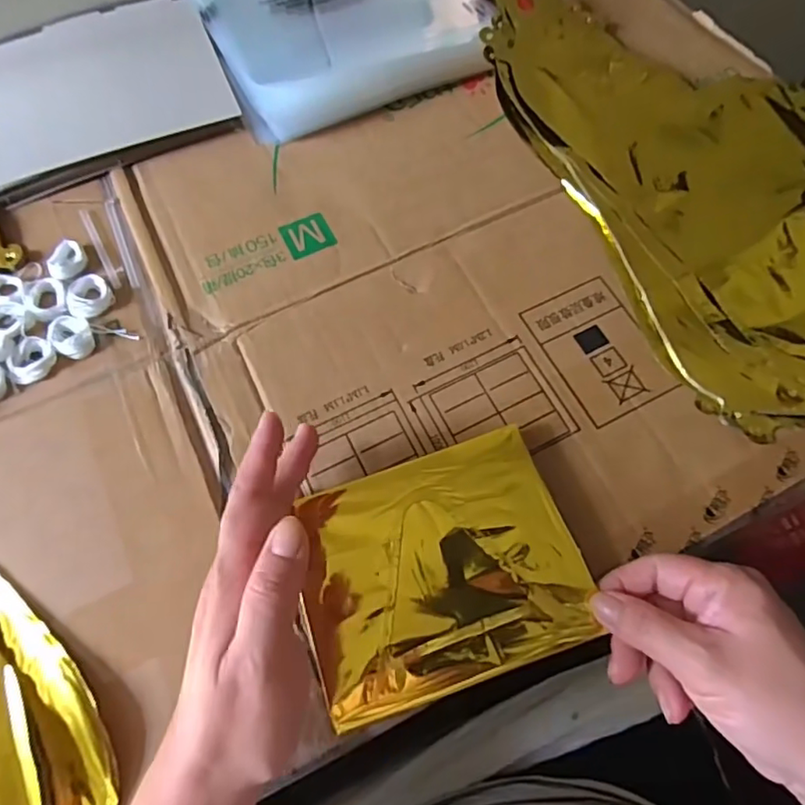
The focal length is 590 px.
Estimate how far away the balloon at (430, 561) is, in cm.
31.9
